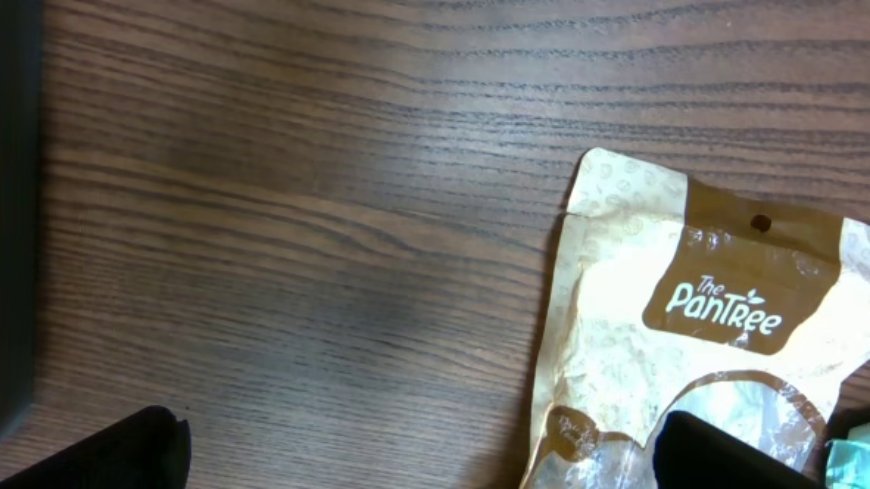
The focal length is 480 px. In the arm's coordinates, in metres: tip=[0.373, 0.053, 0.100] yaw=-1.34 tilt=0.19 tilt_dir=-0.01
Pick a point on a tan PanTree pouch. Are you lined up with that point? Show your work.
Tan PanTree pouch: pixel (713, 307)
Spot straight below the gripper: (394, 278)
Gap right in the picture ≈ 0.130 m
Gap up in the picture ≈ -0.009 m
Picture right, in the arm's axes = (cos(yaw), sin(yaw)) = (cos(-1.34), sin(-1.34)) = (0.229, -0.973)
Picture up, in the arm's axes = (-sin(yaw), cos(yaw)) = (0.973, 0.229)
Move = gap right × picture right + gap up × picture up = 0.130 × (0.229, -0.973) + (-0.009) × (0.973, 0.229) = (0.021, -0.129) m
New position = tip + move = (0.373, 0.053) + (0.021, -0.129) = (0.394, -0.076) m
Distance to move = √(0.021² + (-0.129)²) = 0.131 m
Lined up (within 0.02 m)? 0.131 ≥ 0.02, so no
